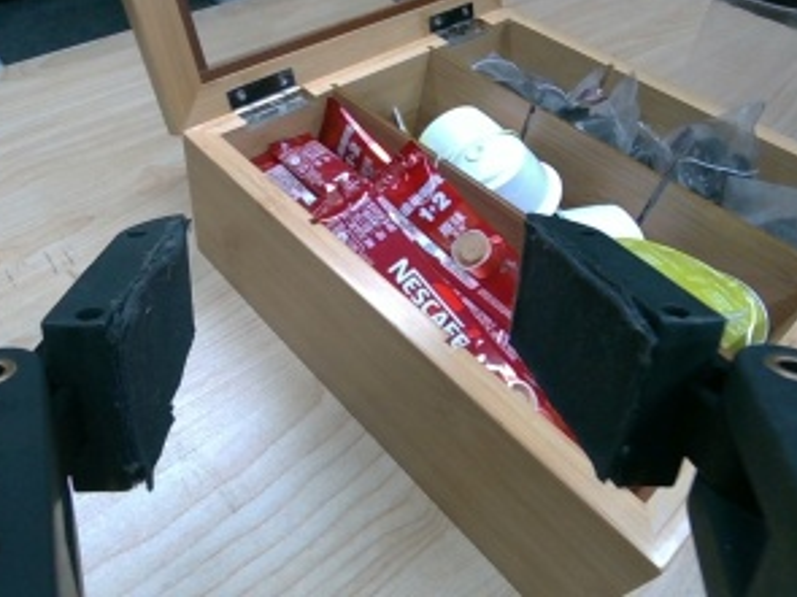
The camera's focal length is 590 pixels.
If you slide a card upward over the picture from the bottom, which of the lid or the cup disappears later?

the lid

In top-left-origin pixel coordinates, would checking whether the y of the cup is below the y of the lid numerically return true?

no

